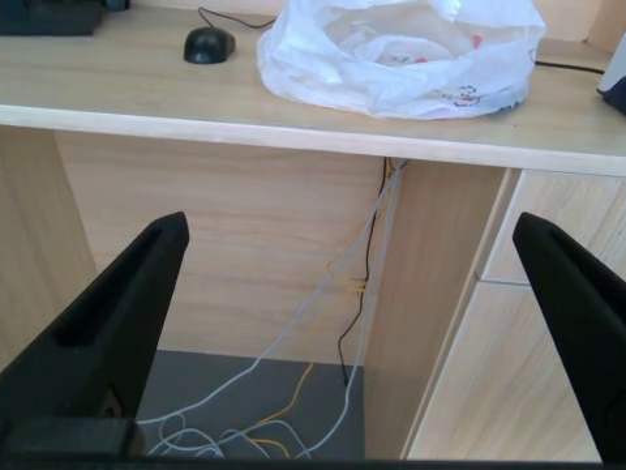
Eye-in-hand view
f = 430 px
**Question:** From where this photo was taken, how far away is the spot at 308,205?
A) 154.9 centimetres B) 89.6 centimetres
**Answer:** B

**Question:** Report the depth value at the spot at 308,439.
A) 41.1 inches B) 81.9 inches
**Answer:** A

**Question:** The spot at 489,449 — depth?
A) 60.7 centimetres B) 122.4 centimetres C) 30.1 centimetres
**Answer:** A

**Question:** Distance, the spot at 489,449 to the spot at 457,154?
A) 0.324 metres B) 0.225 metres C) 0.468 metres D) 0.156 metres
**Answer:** C

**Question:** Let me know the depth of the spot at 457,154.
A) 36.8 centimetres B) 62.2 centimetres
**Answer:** A

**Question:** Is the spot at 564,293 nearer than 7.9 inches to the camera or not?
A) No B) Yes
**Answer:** B

